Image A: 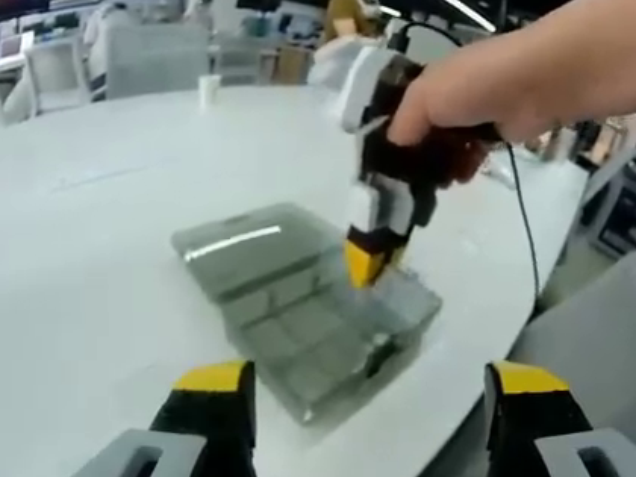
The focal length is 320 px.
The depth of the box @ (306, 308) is 31.0 cm.
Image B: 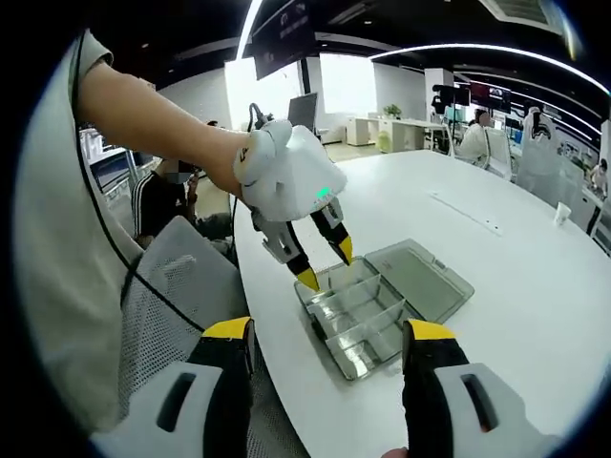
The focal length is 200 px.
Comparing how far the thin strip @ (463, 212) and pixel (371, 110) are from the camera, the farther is pixel (371, 110).
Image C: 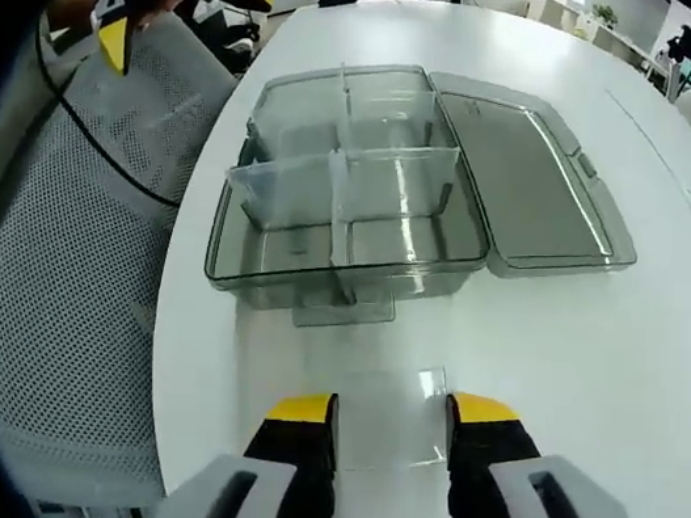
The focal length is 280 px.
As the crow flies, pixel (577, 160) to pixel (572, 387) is 16.1 cm.
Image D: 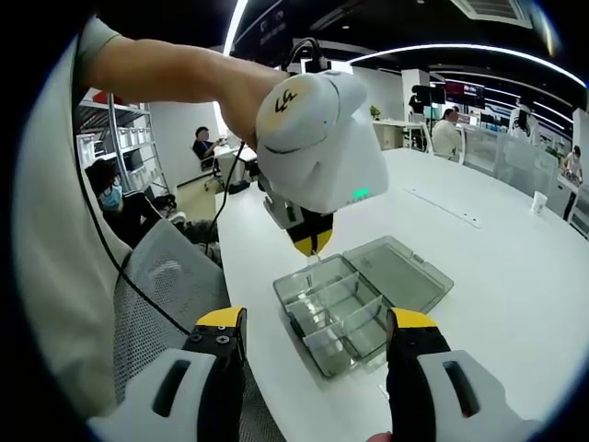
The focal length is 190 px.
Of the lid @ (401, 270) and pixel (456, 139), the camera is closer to the lid @ (401, 270).
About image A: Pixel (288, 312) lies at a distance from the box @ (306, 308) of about 1.9 cm.
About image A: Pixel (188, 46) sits 104.3 cm from the camera.
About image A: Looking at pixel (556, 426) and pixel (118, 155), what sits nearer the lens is pixel (556, 426).
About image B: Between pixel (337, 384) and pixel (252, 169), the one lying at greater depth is pixel (337, 384).
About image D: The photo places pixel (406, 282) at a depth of 27.5 cm.
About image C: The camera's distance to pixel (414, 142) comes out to 17.2 cm.
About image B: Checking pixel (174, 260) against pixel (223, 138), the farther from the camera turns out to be pixel (174, 260).
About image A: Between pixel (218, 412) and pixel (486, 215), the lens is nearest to pixel (218, 412).
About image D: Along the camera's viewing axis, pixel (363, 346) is 21.1 cm out.
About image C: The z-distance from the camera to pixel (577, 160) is 14.2 cm.
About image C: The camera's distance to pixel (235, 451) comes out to 11.2 cm.
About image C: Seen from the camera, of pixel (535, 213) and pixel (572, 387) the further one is pixel (535, 213).
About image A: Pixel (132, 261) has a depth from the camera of 32.1 cm.
